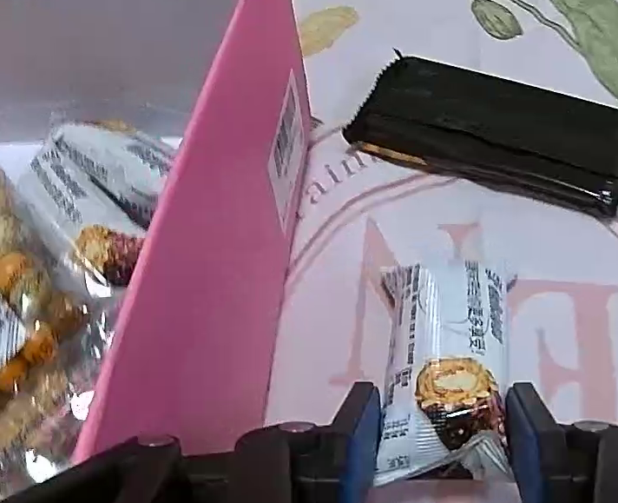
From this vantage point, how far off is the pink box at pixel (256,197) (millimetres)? 192 millimetres.
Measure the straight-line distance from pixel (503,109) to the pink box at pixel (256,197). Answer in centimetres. 12 centimetres.
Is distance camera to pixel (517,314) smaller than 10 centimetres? No.
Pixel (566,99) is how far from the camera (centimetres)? 25 centimetres.
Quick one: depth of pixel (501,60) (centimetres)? 29 centimetres.
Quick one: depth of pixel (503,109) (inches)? 10 inches.
